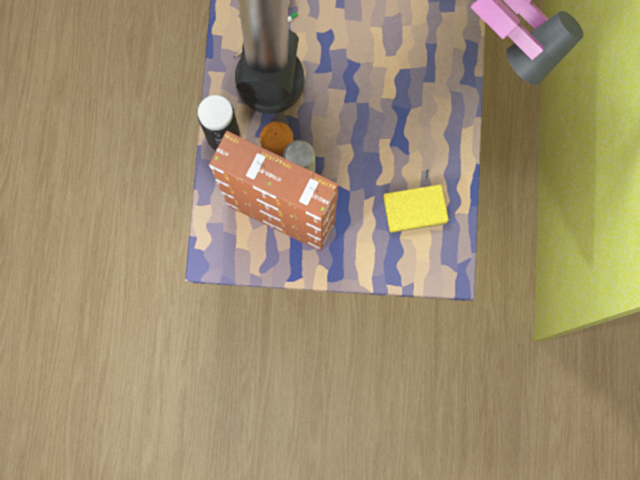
Answer this for the image: the box seen at 275,190 closer to the camera than the sponge seen at 415,208? Yes or no?
yes

Estimate the camera's range to the cup seen at 554,46. Answer in m.
The distance between the camera and the cup seen at 554,46 comes out to 1.41 m.

Along the camera's optical axis, how much farther is the spot at 172,445 than the jar seen at 217,119 (m)?
The range offset of the spot at 172,445 beyond the jar seen at 217,119 is 0.70 m.

How far apart are the jar seen at 217,119 and the cup seen at 554,46 in real space, point to point (m)?
From the jar seen at 217,119 to the cup seen at 554,46 it is 0.56 m.

Need the closer of the spot at 505,158 and the spot at 210,114 to the camera.
The spot at 505,158 and the spot at 210,114 differ in depth, and the closer of them is the spot at 210,114.

Distance of the spot at 275,91 from the lens (m)?
From where the picture was taken, the spot at 275,91 is about 1.68 m away.

